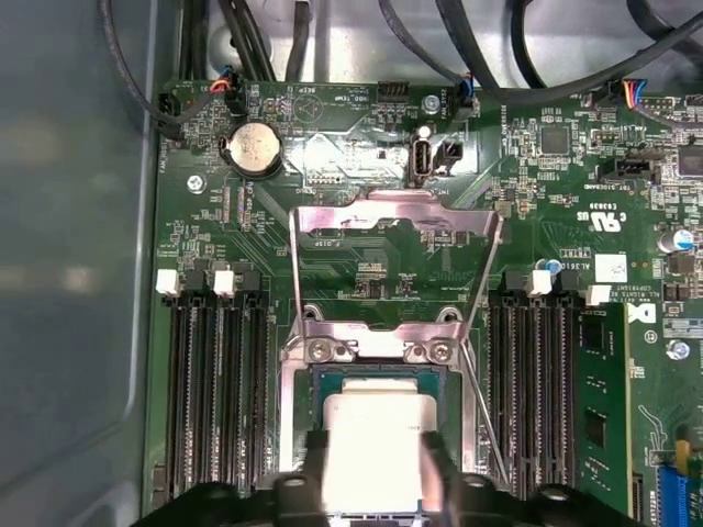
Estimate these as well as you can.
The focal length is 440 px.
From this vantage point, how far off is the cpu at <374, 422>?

The camera sees the cpu at <374, 422> at a depth of 159 millimeters.

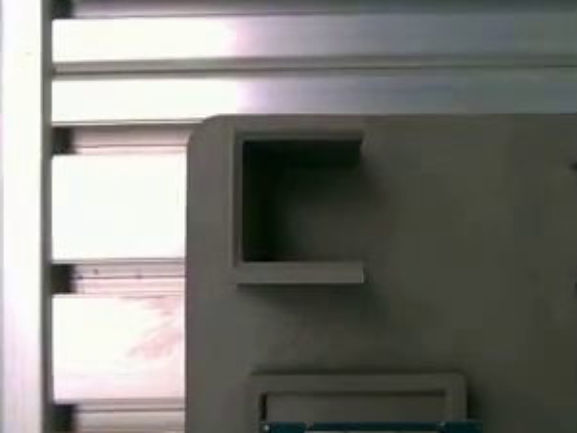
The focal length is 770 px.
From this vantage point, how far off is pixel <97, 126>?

The camera sees pixel <97, 126> at a depth of 226 millimeters.

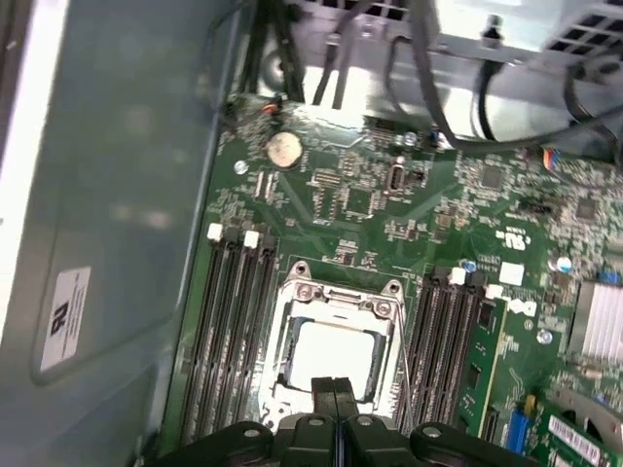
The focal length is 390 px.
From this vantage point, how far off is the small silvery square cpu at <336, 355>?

The camera sees the small silvery square cpu at <336, 355> at a depth of 218 millimeters.

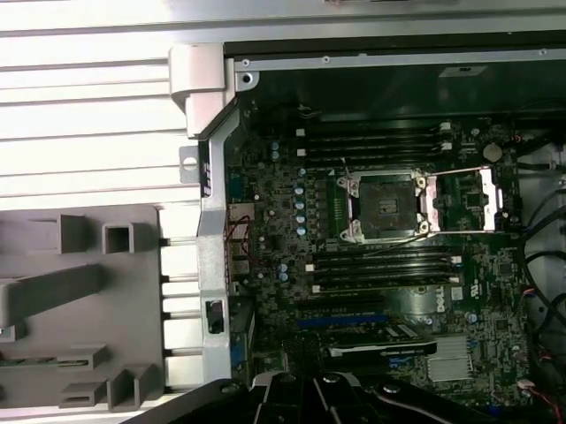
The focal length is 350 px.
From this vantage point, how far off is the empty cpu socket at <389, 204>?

The camera sees the empty cpu socket at <389, 204> at a depth of 362 millimeters.

